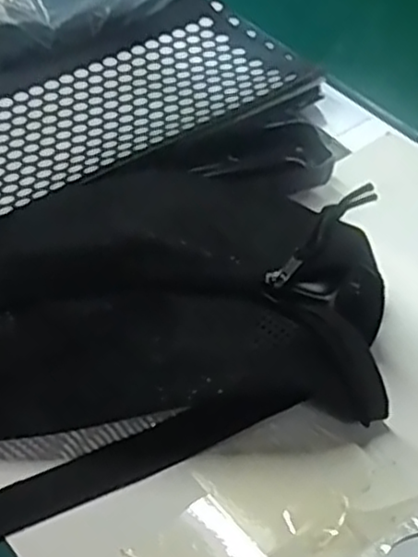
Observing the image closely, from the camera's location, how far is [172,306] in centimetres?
35.4

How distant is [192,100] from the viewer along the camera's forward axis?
50.0cm

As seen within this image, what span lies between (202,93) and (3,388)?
0.25 m

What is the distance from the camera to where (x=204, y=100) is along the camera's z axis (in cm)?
50.0

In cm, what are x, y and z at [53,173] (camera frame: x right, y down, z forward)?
(-9.5, -6.1, 45.9)

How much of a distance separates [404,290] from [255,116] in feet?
0.57

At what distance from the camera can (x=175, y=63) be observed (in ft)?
1.75

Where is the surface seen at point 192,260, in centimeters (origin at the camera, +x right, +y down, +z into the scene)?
(-0.8, -0.7, 35.1)

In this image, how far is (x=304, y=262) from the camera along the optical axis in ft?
1.13

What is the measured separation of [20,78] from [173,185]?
0.638 feet

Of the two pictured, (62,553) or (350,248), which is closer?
(62,553)

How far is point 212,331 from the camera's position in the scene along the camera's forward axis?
0.35 meters

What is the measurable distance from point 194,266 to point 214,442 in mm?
86

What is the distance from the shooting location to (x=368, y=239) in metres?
0.37

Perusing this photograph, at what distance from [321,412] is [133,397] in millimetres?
95

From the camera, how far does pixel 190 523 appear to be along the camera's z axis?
314 millimetres

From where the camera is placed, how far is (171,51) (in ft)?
1.77

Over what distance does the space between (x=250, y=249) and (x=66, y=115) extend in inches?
8.13

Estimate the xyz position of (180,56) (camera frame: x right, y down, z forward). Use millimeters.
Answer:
(-19, -151, 536)
